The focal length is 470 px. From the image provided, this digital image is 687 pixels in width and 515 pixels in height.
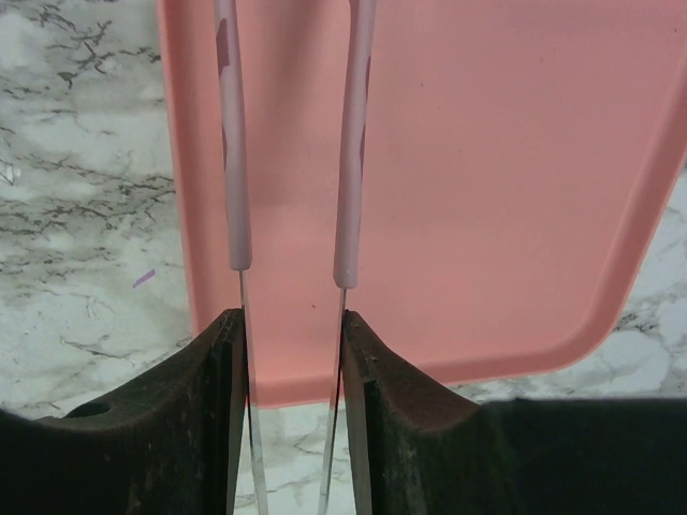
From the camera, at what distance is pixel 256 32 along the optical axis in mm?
159

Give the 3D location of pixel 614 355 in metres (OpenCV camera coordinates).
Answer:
(0.167, 0.061, 0.298)

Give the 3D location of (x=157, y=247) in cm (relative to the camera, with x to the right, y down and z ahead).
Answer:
(-7.8, -0.4, 19.0)

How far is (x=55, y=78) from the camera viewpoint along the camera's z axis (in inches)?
5.99

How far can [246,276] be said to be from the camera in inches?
8.02

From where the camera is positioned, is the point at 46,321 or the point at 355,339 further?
the point at 46,321

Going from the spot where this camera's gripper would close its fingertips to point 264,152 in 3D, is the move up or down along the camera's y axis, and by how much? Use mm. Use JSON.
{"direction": "up", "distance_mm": 60}

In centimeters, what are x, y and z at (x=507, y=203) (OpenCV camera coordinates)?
(7.5, -2.5, 22.0)

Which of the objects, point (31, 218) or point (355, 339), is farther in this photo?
point (31, 218)

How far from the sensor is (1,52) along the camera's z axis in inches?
5.68

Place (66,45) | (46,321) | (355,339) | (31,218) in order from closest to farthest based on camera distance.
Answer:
(355,339) → (66,45) → (31,218) → (46,321)

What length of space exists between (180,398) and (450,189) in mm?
161

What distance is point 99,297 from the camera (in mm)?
193

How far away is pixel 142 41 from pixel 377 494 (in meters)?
0.16

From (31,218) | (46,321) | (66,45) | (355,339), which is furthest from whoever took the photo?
(46,321)

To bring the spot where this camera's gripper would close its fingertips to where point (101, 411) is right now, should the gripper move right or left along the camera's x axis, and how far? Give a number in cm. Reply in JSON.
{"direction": "left", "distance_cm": 2.0}

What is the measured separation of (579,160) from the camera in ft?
0.72

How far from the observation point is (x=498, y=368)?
26.5 cm

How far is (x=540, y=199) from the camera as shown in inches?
8.78

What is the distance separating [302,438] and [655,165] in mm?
227

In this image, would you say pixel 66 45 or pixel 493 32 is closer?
pixel 66 45

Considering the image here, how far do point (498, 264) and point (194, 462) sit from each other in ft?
0.63

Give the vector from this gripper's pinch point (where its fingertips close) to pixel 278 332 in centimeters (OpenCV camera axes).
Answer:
(-1.6, 1.6, 7.4)

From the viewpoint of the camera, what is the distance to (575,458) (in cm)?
3.2

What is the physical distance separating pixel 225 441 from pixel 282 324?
0.392 ft

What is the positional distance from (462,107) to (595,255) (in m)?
0.12

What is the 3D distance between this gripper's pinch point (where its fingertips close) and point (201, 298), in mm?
70
